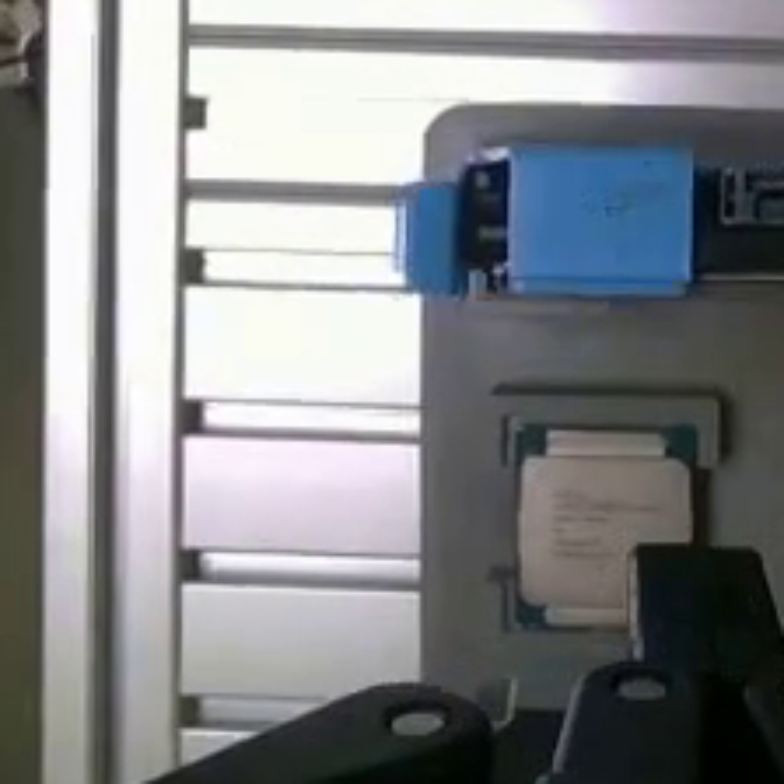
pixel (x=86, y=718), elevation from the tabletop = 0.0 inches
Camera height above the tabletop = 14.0 inches
